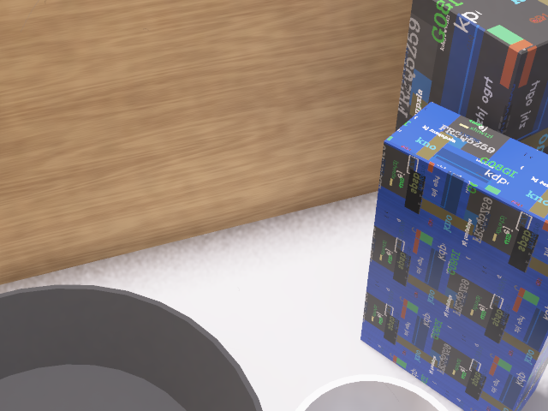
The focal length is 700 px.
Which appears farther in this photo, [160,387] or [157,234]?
[157,234]

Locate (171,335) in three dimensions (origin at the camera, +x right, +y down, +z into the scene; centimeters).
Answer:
(-5.7, 7.2, 38.5)

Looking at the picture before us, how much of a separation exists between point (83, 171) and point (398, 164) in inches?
7.83

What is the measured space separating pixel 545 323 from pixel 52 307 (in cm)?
26.3

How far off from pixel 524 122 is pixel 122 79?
21.1cm

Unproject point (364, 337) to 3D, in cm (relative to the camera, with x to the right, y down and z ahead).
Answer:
(5.4, 7.9, 41.6)

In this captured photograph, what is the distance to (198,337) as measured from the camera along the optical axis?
0.375 meters

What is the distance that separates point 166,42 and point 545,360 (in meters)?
0.260

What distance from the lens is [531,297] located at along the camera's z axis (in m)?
0.302

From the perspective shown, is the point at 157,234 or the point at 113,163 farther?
the point at 157,234

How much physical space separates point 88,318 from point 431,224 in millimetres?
204

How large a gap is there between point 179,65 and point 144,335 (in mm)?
153

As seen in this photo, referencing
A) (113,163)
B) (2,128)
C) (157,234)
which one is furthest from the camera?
(157,234)

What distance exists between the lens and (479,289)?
322 millimetres

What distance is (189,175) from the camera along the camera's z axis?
1.459 ft

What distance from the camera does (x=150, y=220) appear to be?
1.511 feet

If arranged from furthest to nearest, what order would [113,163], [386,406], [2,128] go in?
[113,163] → [2,128] → [386,406]

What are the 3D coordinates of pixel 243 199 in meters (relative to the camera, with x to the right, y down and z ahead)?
(-0.021, -0.004, 0.475)

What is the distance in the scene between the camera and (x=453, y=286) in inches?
13.14

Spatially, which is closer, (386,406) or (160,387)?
(386,406)

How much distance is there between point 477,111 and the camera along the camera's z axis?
33.4cm

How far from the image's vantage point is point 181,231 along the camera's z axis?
47.7cm

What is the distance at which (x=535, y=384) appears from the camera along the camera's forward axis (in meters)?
0.377
